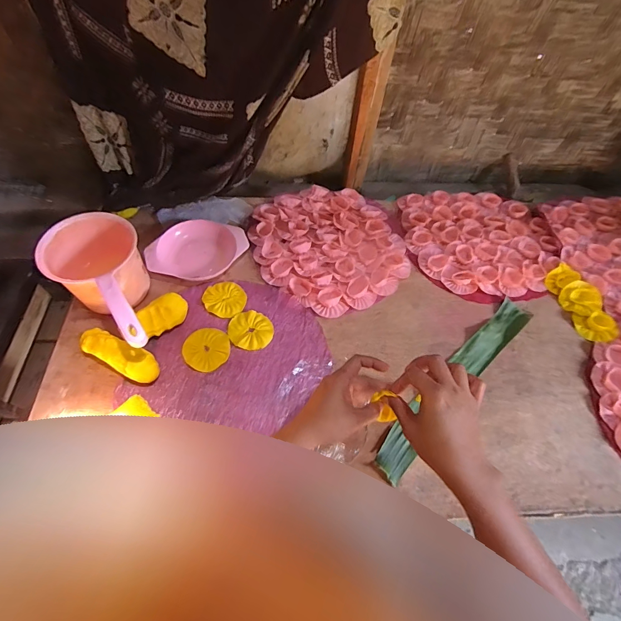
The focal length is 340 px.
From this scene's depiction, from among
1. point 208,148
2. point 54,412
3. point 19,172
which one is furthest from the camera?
point 19,172

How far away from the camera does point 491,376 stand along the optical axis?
60.1 centimetres

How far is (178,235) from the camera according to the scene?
0.684 m

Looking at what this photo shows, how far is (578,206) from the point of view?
81.0cm

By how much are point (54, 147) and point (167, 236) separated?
0.498m

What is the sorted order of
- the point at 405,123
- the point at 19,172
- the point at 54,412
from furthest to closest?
the point at 19,172
the point at 405,123
the point at 54,412

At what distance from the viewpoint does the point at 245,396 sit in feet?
1.820

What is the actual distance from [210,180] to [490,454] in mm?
730

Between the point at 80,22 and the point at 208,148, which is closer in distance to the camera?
the point at 80,22

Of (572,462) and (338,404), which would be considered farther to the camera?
(572,462)

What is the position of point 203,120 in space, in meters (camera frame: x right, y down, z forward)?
(-0.205, -0.364, 0.656)

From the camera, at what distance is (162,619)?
0.638 metres

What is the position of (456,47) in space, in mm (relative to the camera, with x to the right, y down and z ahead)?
(300, -542, 706)

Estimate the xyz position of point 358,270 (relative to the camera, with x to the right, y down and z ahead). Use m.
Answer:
(0.095, -0.081, 0.684)

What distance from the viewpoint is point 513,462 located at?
1.736 feet

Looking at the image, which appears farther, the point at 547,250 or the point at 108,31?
the point at 547,250

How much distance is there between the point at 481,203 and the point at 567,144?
13.54 inches

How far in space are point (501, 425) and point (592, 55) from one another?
79.4cm

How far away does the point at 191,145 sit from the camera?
69.1 cm

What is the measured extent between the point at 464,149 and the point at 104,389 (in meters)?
0.988

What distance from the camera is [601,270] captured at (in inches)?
28.37

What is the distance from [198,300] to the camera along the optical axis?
63.1 cm

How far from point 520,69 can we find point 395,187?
37.6 centimetres
